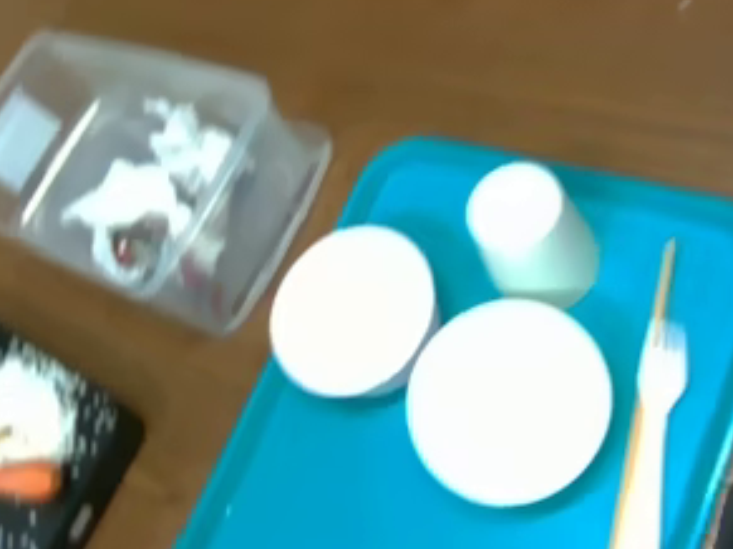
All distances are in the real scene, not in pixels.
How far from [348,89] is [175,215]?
18.3 cm

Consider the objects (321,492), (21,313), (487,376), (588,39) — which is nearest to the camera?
(487,376)

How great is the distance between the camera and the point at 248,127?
575mm

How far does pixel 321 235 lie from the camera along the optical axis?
2.107 feet

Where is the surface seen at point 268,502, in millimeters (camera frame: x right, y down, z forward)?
(-68, 156, 570)

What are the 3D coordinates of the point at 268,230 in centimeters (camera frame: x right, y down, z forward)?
(-7.7, -3.5, 63.8)

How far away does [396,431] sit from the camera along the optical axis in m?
0.551

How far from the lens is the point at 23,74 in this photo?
0.755 m

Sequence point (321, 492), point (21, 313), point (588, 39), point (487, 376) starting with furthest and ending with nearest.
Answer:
point (21, 313), point (588, 39), point (321, 492), point (487, 376)

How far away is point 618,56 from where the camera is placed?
1.964 feet

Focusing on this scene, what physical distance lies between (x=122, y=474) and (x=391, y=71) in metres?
0.388

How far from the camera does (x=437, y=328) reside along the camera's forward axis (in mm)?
541

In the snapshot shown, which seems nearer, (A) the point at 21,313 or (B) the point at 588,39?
(B) the point at 588,39

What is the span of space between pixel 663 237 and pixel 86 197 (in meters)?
0.480

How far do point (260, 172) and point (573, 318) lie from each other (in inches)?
9.62

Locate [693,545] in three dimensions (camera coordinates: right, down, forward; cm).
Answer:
(17.2, 14.2, 44.5)

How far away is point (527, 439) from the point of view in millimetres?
475

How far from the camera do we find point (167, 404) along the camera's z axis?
640 millimetres

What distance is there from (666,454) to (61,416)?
1.527ft

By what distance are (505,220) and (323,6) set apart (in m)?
0.368

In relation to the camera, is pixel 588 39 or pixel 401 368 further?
pixel 588 39

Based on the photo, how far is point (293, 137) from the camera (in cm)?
63.7
